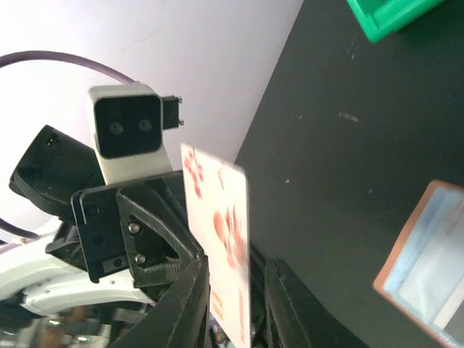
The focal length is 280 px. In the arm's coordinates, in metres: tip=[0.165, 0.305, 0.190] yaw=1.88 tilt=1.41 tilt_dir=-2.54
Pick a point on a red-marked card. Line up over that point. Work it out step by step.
Red-marked card: at (216, 195)
Spot straight below the gripper: right of the image
Offset right in the image ≈ 0.003 m
Offset up in the image ≈ 0.028 m
Image right, in the arm's axes = (cos(yaw), sin(yaw)) = (cos(1.88), sin(1.88)) = (-0.304, 0.953)
Image up, in the arm's axes = (-sin(yaw), cos(yaw)) = (-0.953, -0.304)
Move = offset right × image right + offset up × image up = 0.003 × (-0.304, 0.953) + 0.028 × (-0.953, -0.304) = (-0.028, -0.006) m
Target = tip + move = (0.165, 0.305) + (-0.028, -0.006) = (0.137, 0.299) m
Length of the move = √((-0.028)² + (-0.006)²) = 0.029 m
Already lined up (within 0.02 m)? 0.029 ≥ 0.02, so no
